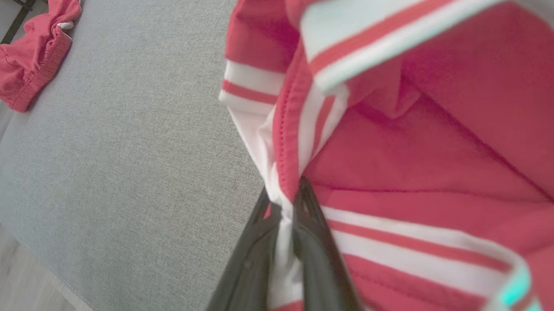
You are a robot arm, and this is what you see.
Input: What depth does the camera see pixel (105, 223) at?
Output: 24.3cm
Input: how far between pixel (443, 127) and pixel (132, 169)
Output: 24.1cm
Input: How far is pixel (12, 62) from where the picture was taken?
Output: 35.5cm
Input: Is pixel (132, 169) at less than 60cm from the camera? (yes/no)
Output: Yes
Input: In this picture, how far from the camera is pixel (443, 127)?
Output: 10.6cm
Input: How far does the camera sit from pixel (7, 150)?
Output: 38.8cm
